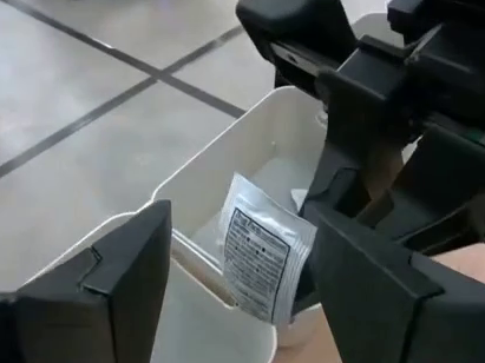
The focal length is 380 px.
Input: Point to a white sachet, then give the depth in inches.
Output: x=259, y=252, 4.3 inches
